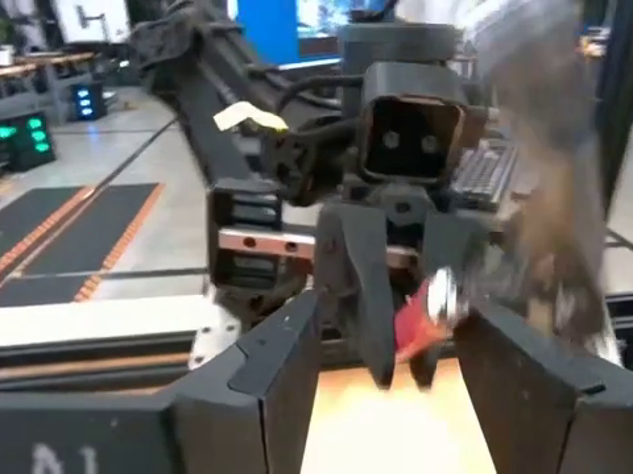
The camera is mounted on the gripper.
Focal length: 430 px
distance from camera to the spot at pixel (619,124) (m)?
0.394 m from the camera.

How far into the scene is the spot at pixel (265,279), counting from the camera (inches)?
The spot at pixel (265,279) sits about 8.8 in away.

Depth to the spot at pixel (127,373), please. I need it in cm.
Roughly 47.1 cm.

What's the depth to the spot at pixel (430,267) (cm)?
I'd estimate 17.6 cm.

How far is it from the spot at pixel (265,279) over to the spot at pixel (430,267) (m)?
Just about 0.088 m.

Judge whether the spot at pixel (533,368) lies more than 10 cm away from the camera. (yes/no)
no

